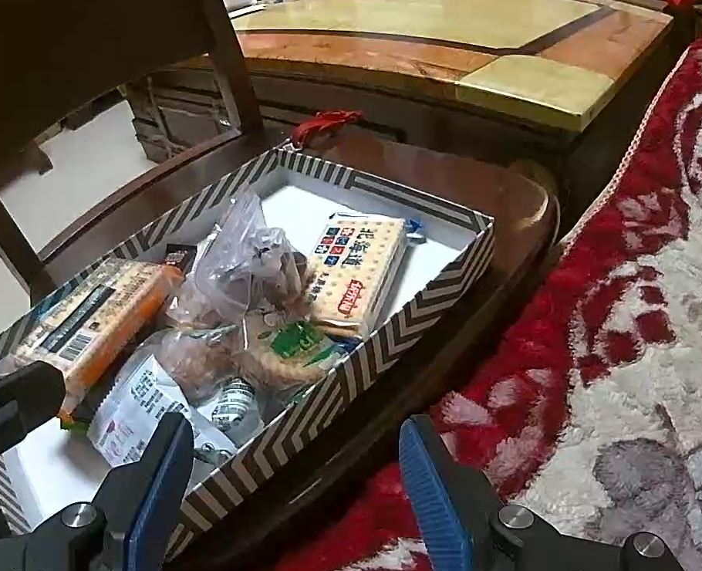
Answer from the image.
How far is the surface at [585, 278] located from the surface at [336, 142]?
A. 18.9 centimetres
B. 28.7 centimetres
B

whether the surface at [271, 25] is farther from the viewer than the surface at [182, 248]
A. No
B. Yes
B

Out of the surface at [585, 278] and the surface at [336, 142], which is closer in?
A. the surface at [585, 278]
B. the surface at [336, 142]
A

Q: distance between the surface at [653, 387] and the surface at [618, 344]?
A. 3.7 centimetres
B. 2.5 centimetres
A

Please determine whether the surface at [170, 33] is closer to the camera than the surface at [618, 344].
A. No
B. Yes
A

